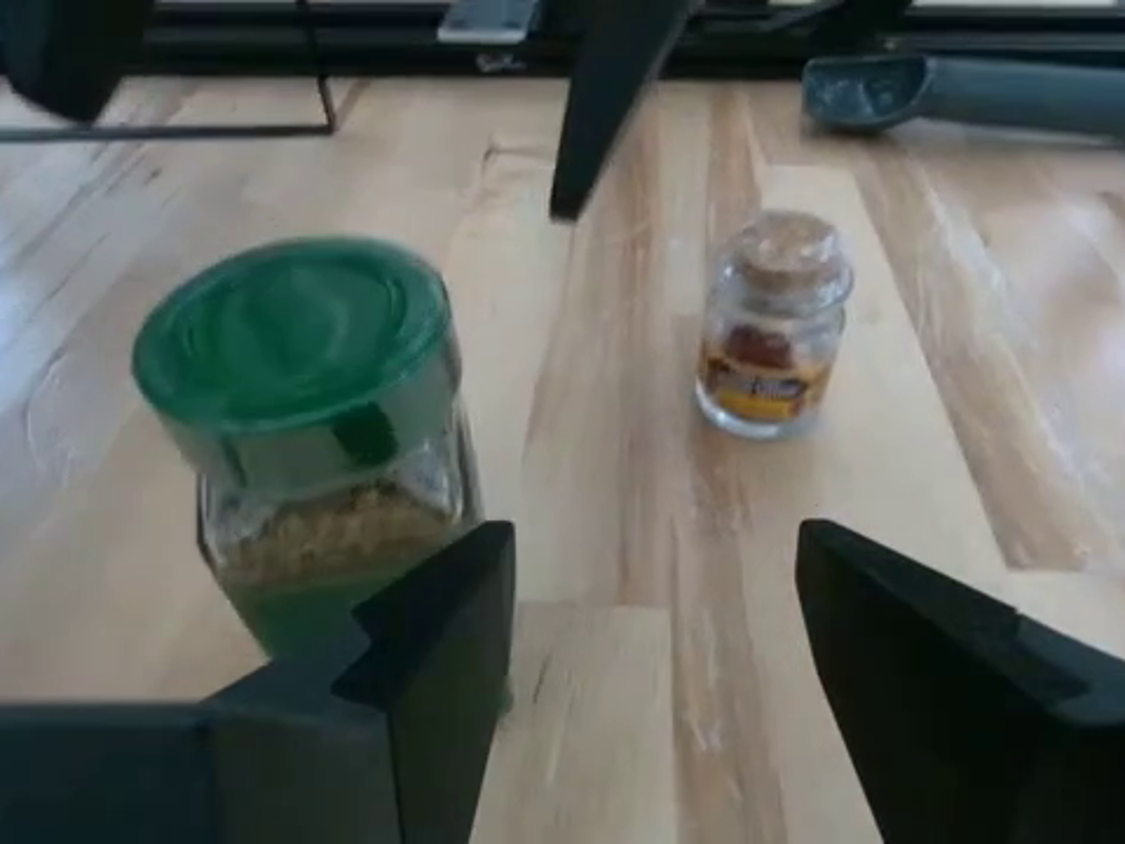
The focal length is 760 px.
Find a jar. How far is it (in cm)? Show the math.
Pixel: (783, 284)
Opposite edges: (745, 434), (800, 213)
Apparent size = √((800 − 745)² + (434 − 213)²) = 228 px
Physical size ≈ 6.7 cm
Distance from the camera = focal length × physical size ÷ apparent size = 760 × 6.7 ÷ 228 = 22.3 cm
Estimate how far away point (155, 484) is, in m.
0.229
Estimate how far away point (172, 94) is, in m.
0.437
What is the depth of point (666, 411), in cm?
25.0
